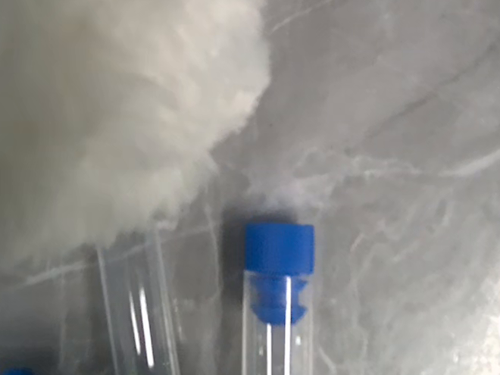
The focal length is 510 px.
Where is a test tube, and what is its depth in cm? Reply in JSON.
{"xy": [276, 245], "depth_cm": 11.2}
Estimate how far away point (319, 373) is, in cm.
11.7
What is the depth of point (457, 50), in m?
0.12
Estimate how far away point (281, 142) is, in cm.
12.4
